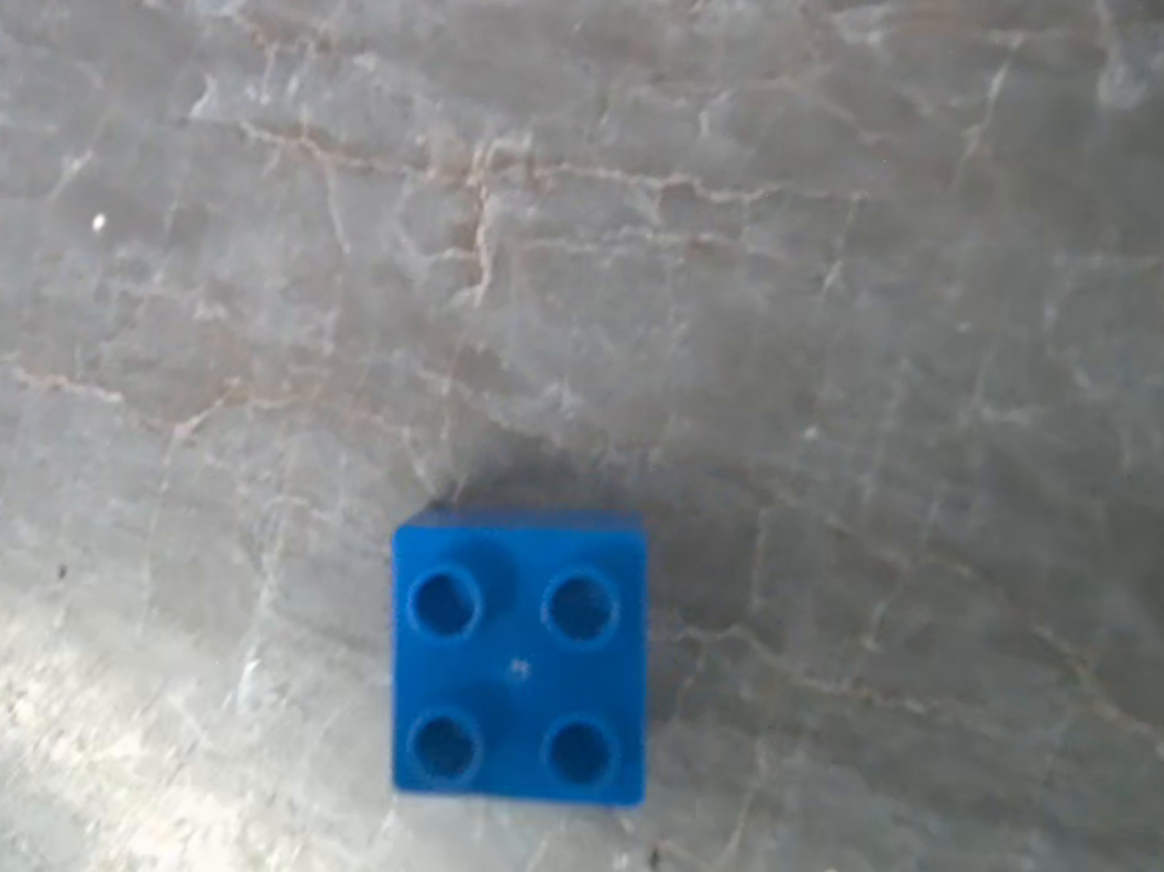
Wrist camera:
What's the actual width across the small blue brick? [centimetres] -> Around 3.1 cm.
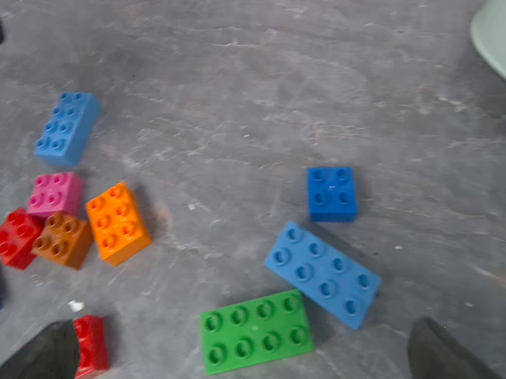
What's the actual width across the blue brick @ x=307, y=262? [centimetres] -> Around 3.1 cm.
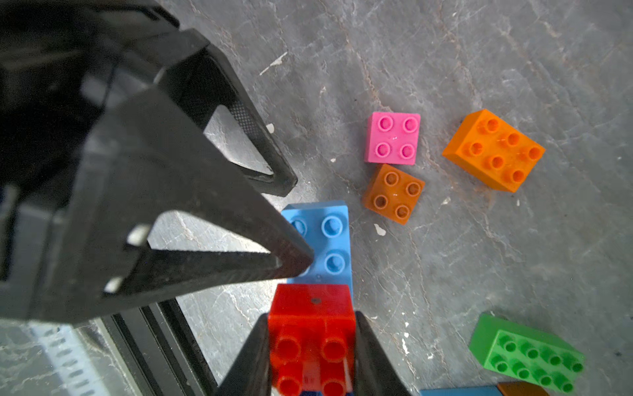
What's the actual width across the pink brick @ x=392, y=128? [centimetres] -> Around 3.4 cm.
